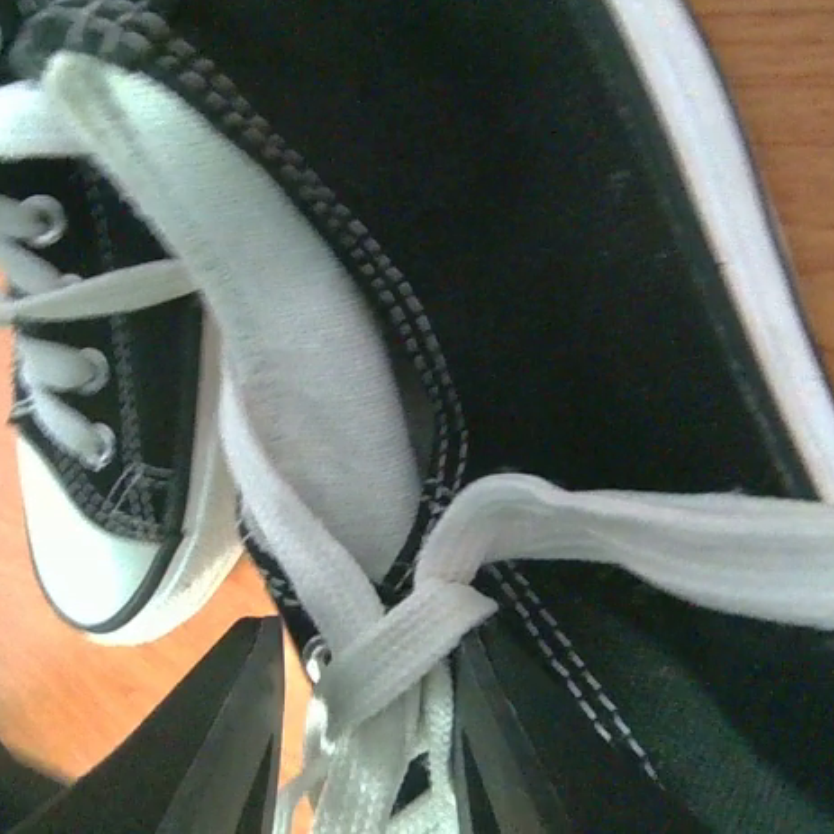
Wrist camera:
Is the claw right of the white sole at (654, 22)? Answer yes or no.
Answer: no
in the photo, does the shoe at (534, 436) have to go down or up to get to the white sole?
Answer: up
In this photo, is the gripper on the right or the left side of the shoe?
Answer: left
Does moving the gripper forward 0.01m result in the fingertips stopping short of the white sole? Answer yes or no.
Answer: yes
